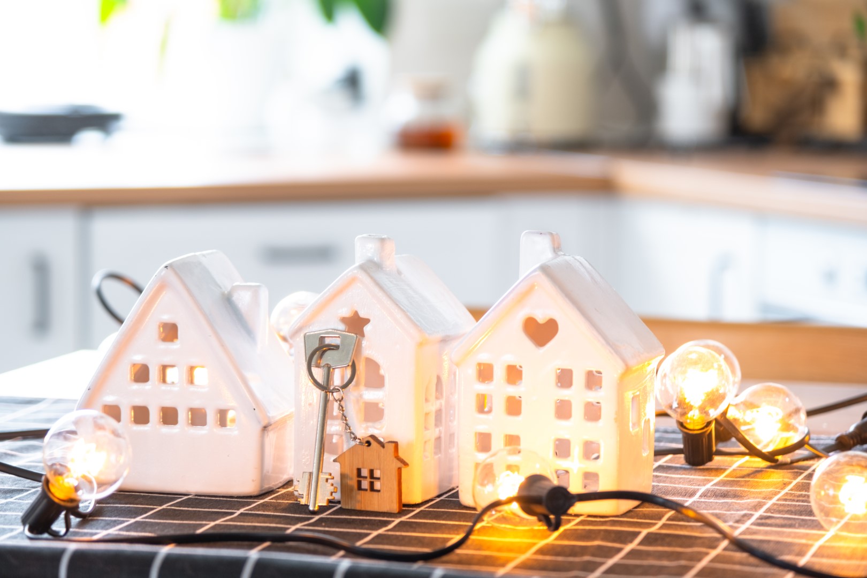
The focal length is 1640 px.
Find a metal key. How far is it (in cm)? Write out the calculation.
Pixel: (327, 363)
Edges: (311, 510), (334, 330)
Apparent size = √((334 - 311)² + (510 - 330)²) = 181 px
True size ≈ 7.3 cm
Depth = focal length × true size / apparent size = 1640 × 7.3 / 181 = 66.1 cm
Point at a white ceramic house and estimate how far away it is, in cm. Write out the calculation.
Pixel: (559, 380)
Edges: (525, 234), (595, 512)
Apparent size = √((595 - 525)² + (512 - 234)²) = 287 px
True size ≈ 11.5 cm
Depth = focal length × true size / apparent size = 1640 × 11.5 / 287 = 65.7 cm
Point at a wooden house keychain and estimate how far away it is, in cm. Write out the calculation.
Pixel: (364, 453)
Edges: (321, 332), (366, 509)
Apparent size = √((366 - 321)² + (509 - 332)²) = 183 px
True size ≈ 7.3 cm
Depth = focal length × true size / apparent size = 1640 × 7.3 / 183 = 65.4 cm
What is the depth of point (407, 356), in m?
0.659
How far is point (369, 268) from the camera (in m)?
0.671
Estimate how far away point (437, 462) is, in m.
0.680
